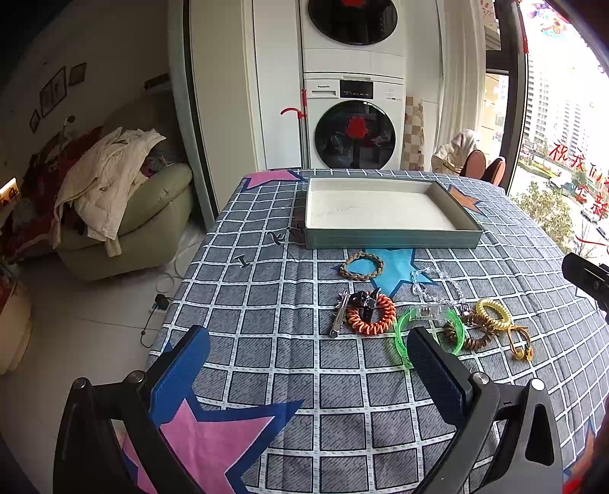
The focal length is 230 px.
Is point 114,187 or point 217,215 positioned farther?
point 217,215

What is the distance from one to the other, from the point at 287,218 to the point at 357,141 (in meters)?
1.108

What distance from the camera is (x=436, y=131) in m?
1.270

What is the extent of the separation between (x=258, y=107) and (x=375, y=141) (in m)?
0.717

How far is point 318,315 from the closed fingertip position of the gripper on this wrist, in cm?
12.2

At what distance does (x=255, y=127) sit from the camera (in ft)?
3.361

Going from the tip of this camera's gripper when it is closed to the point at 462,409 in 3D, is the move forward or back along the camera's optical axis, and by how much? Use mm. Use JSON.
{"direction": "back", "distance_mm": 78}

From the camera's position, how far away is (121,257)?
88.4 cm

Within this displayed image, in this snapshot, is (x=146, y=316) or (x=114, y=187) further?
(x=146, y=316)

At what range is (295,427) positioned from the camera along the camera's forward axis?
0.523 ft

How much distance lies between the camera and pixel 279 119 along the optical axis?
1193mm

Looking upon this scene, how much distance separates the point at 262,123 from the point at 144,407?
57.26 inches

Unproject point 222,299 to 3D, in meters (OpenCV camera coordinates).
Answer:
(-0.106, 0.049, 0.278)

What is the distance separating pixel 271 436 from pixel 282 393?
0.138 feet

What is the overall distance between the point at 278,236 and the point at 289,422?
26.7 cm

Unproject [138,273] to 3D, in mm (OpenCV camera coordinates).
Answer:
(-1001, 76, 1130)

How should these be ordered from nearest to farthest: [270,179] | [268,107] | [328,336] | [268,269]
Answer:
[328,336] < [268,269] < [270,179] < [268,107]

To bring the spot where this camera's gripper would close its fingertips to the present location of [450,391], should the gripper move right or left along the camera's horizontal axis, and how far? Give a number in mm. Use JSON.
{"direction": "right", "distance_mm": 51}

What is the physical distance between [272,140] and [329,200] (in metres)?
1.059

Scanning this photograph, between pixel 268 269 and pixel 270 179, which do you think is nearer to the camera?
pixel 268 269

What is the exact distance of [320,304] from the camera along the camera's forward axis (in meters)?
0.262

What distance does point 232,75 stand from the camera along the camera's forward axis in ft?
2.528

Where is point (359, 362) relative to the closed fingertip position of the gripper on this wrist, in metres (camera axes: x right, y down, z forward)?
(0.051, 0.063, 0.075)

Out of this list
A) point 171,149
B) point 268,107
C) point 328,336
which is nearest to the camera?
point 328,336

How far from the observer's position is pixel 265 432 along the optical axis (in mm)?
156

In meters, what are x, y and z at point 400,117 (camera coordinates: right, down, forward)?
(0.561, -0.858, 1.145)

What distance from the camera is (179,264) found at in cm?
118.1
